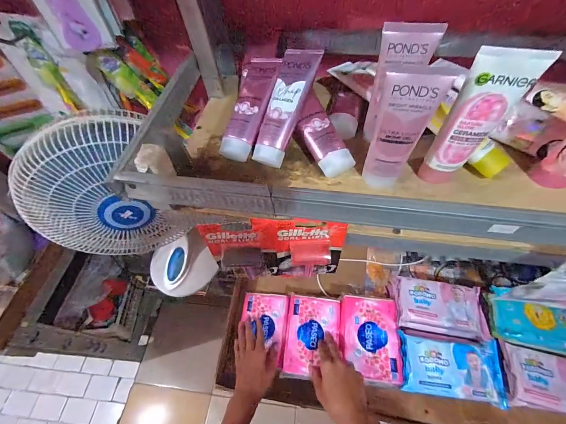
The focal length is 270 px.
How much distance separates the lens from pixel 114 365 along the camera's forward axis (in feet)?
4.242

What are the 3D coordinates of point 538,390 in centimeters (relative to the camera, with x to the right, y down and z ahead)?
(44.8, 31.3, 46.9)

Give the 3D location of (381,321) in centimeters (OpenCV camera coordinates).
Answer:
(20.7, 23.0, 56.4)

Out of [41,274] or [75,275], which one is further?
[75,275]

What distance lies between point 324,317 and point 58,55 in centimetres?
68.8

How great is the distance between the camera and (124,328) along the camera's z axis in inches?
45.93

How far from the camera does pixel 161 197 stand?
313 millimetres

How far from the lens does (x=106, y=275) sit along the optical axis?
1.084 m

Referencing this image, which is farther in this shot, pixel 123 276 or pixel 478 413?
pixel 123 276

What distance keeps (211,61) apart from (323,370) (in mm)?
555

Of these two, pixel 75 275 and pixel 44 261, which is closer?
pixel 44 261

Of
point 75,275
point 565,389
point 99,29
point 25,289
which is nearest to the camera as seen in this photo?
point 99,29

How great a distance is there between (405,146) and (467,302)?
0.446 m

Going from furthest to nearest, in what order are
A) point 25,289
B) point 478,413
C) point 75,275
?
point 75,275 → point 25,289 → point 478,413

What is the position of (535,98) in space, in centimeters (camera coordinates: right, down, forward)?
(35.9, -16.1, 38.0)

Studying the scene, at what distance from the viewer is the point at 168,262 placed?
34.50 inches

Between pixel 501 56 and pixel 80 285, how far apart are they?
1.295 metres

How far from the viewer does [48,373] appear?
4.261 ft

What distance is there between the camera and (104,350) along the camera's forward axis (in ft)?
3.566

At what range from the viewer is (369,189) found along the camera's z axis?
0.346 metres

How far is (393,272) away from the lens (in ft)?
2.311

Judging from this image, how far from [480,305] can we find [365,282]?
0.239 meters

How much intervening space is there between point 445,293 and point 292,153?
458 millimetres
